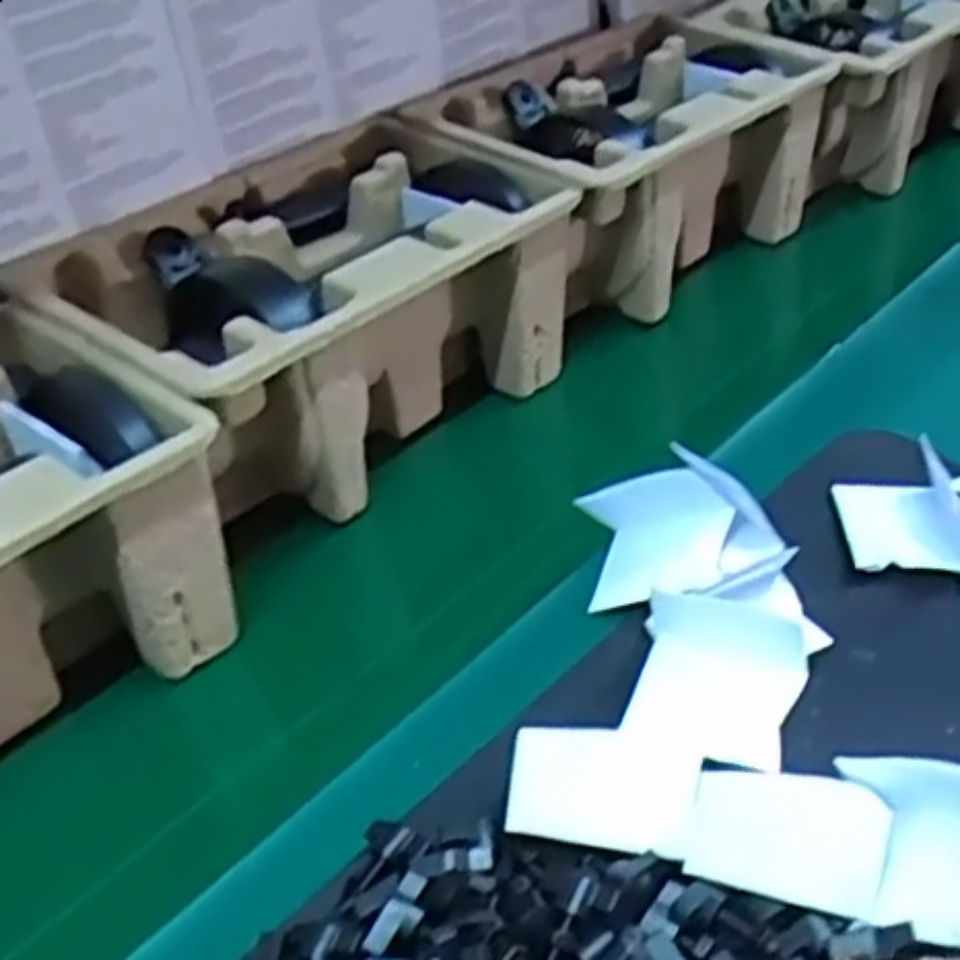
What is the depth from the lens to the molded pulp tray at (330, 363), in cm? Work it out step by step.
Opposite edges: (0, 279), (579, 191)
True size across the view ≈ 28.2 cm
Size in the image = √((579 − 0)² + (279 − 191)²) = 586 px
Focal length ≈ 1160 px
Depth = focal length × true size / size in the image = 1160 × 28.2 / 586 = 55.8 cm
